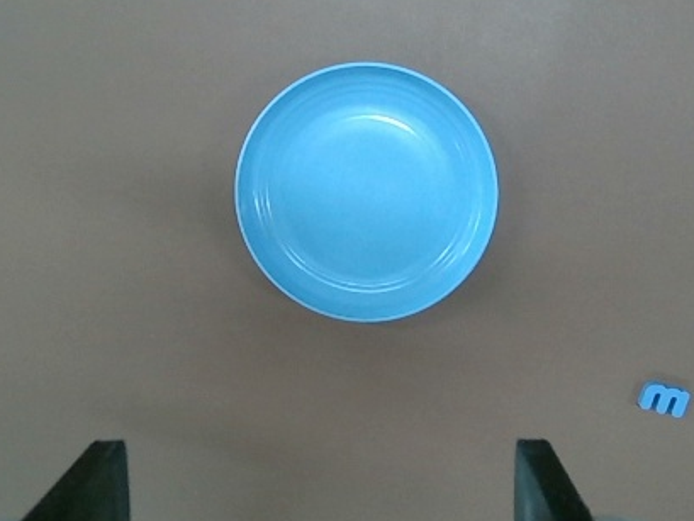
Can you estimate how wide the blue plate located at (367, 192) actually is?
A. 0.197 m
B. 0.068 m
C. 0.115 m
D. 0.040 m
A
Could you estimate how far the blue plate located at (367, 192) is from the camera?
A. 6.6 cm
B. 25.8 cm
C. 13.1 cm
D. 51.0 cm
D
